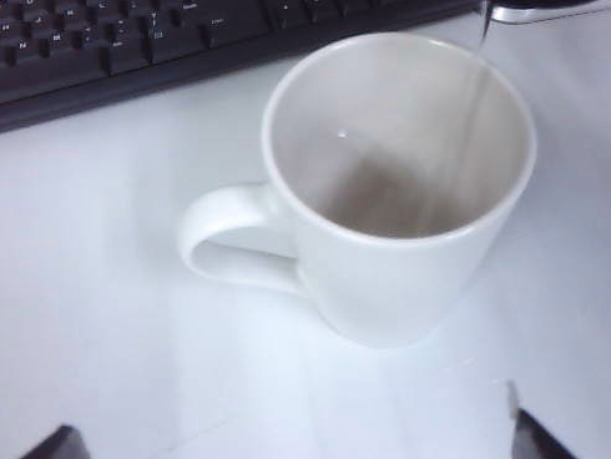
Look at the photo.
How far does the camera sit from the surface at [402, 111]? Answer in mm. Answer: The camera is separated from the surface at [402, 111] by 218 millimeters.
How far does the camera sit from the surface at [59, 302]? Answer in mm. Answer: The camera is separated from the surface at [59, 302] by 290 millimeters.
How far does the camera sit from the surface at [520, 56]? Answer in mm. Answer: The camera is separated from the surface at [520, 56] by 341 millimeters.
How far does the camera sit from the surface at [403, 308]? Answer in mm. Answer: The camera is separated from the surface at [403, 308] by 210 millimeters.
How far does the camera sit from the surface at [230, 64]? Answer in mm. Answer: The camera is separated from the surface at [230, 64] by 335 millimeters.
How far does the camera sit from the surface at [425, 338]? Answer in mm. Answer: The camera is separated from the surface at [425, 338] by 266 millimeters.
